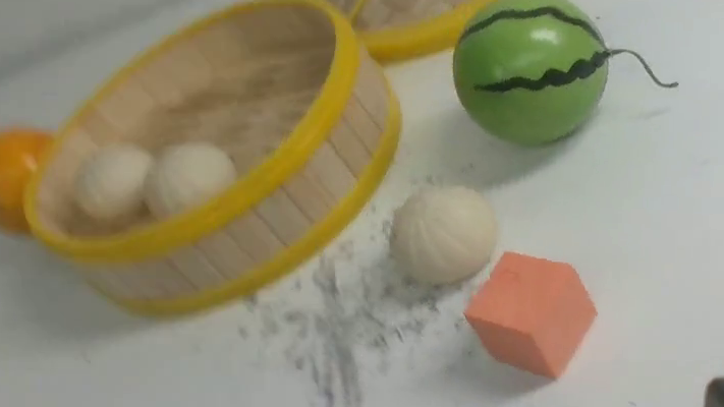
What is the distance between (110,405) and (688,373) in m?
0.302

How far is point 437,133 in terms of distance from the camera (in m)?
0.525

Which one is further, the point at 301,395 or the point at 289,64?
the point at 289,64

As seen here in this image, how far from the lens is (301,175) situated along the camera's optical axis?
0.479 meters

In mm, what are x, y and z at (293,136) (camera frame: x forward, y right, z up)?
(470, -34, 34)

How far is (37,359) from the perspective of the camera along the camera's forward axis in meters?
0.561

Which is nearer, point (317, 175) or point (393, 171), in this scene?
point (317, 175)

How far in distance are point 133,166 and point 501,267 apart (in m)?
0.259

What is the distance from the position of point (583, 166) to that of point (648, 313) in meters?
0.099

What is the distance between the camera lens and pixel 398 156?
528 mm

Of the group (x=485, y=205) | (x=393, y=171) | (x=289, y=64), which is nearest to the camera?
(x=485, y=205)

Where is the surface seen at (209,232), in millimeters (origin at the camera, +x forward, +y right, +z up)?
(478, -78, -15)

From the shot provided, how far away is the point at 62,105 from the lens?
0.797 m

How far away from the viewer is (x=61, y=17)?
0.869 meters

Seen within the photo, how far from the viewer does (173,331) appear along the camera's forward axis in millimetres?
518

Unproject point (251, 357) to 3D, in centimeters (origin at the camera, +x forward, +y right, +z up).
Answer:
(47.3, -5.6, -7.9)

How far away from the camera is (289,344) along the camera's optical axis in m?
0.466

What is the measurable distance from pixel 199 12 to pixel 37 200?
0.298 metres

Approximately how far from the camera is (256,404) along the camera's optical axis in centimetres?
44.8

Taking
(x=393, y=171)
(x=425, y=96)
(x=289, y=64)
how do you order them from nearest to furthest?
1. (x=393, y=171)
2. (x=425, y=96)
3. (x=289, y=64)

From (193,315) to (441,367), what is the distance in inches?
6.65

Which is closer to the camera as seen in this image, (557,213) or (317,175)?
(557,213)

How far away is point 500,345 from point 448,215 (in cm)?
7.0
